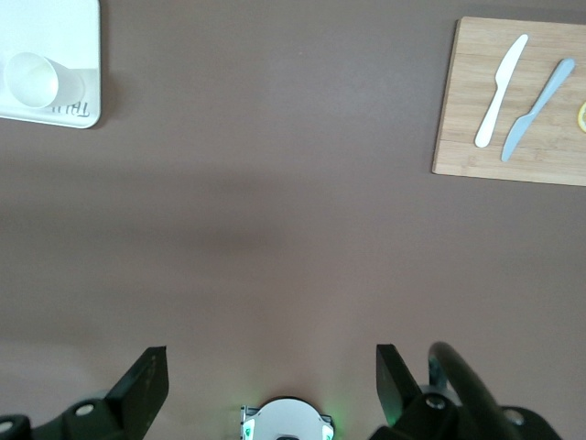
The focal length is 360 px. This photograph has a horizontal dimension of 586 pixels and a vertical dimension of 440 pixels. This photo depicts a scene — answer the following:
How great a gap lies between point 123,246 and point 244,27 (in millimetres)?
434

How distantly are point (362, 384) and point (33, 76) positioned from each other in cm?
79.2

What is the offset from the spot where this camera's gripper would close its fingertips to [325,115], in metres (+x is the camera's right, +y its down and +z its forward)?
(0.061, -0.235, 0.421)

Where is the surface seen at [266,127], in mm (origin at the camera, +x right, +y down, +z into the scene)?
(-47, -156, 592)

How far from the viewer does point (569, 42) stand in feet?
1.77

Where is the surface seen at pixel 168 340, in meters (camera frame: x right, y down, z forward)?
(-0.250, 0.236, 0.699)

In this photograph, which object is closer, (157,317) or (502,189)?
(502,189)

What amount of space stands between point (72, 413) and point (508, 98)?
663mm

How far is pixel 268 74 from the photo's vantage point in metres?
0.57

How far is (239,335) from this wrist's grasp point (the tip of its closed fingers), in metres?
0.56

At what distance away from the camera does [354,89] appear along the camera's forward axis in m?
0.57

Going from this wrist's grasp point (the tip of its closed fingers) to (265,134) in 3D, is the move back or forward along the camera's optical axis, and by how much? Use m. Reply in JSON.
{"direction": "forward", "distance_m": 0.431}

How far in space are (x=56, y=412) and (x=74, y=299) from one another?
0.28 m

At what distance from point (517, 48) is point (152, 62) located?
57.6 cm

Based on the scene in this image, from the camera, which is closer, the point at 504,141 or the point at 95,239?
the point at 504,141

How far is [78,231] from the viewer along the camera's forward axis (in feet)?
2.12

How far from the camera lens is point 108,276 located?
66.6 centimetres

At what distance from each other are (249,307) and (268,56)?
44.5cm

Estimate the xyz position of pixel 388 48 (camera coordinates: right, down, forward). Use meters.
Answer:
(0.148, -0.274, 0.557)

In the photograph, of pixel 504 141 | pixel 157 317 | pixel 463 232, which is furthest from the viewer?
pixel 157 317

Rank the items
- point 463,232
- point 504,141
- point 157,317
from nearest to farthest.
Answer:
point 504,141 < point 463,232 < point 157,317

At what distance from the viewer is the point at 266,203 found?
2.048ft

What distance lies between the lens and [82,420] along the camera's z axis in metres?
0.10

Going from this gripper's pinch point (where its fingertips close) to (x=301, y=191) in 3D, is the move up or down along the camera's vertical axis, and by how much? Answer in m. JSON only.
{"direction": "up", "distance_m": 0.112}

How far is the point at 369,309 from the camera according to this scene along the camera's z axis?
2.206 feet

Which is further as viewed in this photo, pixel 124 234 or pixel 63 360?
pixel 63 360

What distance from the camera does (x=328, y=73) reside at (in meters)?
0.57
